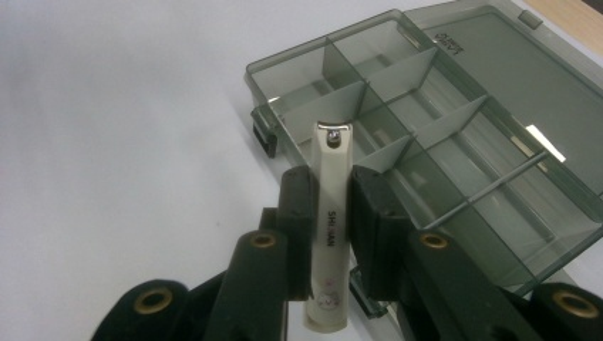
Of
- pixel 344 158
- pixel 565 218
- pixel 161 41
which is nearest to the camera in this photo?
pixel 344 158

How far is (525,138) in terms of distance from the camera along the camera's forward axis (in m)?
0.187

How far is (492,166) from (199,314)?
226 millimetres

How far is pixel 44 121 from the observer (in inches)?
8.99

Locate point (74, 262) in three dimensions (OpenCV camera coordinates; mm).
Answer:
(-135, 55, 183)

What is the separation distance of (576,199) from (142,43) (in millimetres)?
337

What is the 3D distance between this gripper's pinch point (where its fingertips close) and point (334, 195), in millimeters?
26

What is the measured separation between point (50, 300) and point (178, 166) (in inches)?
4.06

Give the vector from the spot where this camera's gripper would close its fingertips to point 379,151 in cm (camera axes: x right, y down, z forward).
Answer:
(3.6, -1.7, 6.4)

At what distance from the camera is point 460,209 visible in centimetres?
16.9

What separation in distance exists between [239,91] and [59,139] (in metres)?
0.135

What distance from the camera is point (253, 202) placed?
204 mm

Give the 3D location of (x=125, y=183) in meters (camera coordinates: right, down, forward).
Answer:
(-0.118, 0.009, 0.207)

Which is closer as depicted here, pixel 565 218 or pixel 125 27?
pixel 565 218

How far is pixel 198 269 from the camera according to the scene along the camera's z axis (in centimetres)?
18.4

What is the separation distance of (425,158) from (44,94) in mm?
284

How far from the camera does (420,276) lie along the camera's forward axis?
0.061 m

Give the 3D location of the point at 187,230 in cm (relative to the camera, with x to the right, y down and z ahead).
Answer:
(-7.1, 3.8, 19.4)

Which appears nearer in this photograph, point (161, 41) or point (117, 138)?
point (117, 138)

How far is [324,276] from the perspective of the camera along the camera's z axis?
8.9cm

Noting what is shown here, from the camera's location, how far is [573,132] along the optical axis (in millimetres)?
238

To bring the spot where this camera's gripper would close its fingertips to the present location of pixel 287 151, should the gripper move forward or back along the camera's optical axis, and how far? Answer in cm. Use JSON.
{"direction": "forward", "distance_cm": 7.7}

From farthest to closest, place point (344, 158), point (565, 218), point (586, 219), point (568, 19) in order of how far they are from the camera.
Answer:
1. point (568, 19)
2. point (565, 218)
3. point (586, 219)
4. point (344, 158)

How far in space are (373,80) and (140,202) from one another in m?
0.175

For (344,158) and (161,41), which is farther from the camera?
(161,41)

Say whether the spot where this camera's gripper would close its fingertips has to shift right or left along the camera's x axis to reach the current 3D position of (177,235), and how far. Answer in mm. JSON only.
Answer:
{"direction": "left", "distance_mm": 86}

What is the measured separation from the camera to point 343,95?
0.201m
